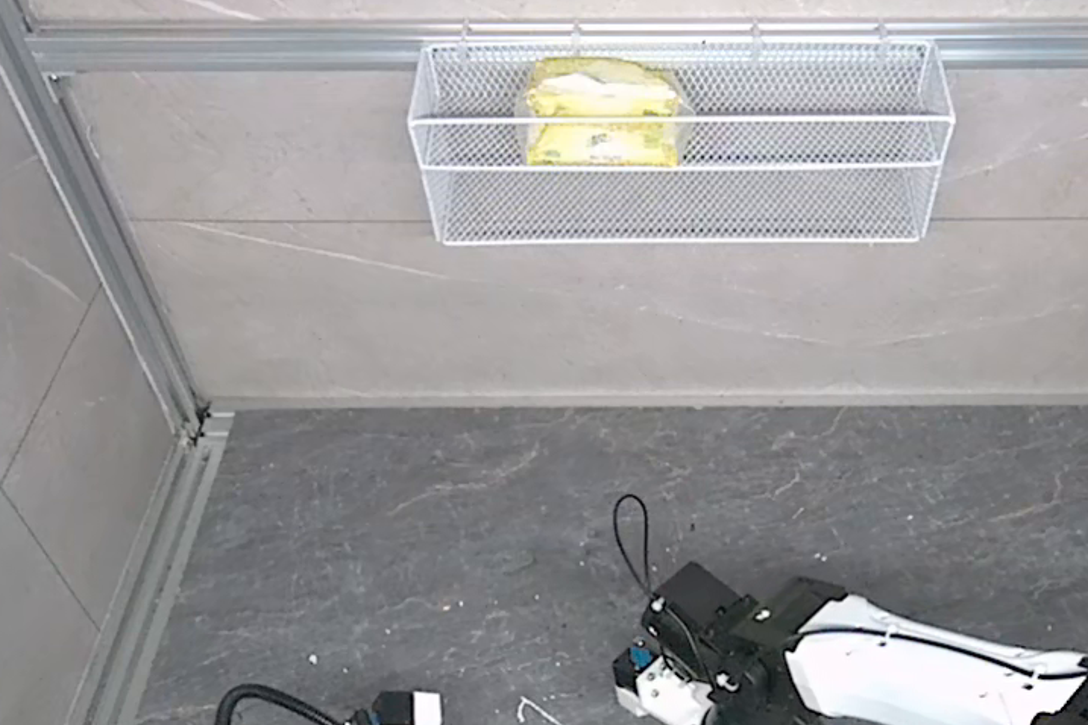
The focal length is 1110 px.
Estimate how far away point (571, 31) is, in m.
0.917
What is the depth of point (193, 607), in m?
1.072
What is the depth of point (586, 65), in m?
0.910
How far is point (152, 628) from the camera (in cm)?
107.2
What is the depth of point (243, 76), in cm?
97.0
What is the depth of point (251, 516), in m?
1.143
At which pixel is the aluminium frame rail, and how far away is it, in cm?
(40, 34), 93.0 cm
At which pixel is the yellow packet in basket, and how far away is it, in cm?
(559, 87), 88.0 cm
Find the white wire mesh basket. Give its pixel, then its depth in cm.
(512, 143), 90.7 cm
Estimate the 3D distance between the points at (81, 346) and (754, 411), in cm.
68.4
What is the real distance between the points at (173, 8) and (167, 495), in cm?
52.6
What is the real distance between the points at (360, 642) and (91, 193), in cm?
48.6
